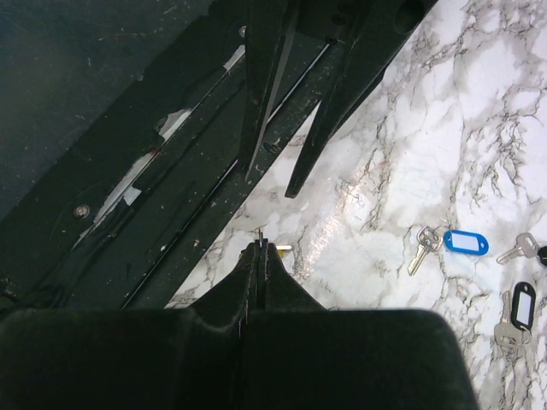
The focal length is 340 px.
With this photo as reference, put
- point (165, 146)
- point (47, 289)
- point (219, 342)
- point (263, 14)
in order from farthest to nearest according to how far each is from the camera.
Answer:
point (165, 146) > point (47, 289) > point (263, 14) > point (219, 342)

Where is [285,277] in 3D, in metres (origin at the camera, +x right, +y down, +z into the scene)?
(0.003, 0.022, 0.105)

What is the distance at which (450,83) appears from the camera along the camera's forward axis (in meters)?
0.382

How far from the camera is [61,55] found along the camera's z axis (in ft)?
1.031

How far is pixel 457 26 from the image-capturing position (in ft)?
1.329

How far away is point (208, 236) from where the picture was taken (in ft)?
0.984

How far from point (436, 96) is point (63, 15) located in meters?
0.396

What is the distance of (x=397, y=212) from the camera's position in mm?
332

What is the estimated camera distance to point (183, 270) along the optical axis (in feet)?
0.951

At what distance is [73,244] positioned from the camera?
276mm

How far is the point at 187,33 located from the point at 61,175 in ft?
0.610

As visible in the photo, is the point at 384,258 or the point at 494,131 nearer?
the point at 384,258

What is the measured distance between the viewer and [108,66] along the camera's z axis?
0.319m

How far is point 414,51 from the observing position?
1.263 feet

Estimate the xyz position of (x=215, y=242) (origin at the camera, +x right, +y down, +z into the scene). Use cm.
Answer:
(-5.3, 3.1, 29.8)

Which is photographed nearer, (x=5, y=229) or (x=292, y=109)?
(x=5, y=229)

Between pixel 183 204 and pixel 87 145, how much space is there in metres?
0.100

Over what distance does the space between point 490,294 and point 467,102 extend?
213 mm

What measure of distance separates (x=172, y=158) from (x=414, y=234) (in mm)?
244

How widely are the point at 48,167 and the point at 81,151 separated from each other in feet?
0.099

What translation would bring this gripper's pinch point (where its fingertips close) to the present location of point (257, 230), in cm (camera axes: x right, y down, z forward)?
(-1.0, 0.2, 15.7)

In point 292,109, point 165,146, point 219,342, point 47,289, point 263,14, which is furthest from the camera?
point 292,109

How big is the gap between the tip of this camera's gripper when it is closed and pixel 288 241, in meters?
0.161

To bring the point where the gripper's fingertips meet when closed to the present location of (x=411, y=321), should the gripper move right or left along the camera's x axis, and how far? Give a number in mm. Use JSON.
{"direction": "right", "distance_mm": 20}

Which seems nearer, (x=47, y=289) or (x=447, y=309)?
(x=47, y=289)

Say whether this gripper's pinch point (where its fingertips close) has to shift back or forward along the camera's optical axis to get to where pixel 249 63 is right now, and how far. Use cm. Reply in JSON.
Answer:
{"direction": "back", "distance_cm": 3.0}

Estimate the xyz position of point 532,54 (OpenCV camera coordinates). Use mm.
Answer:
(320, -190, 414)
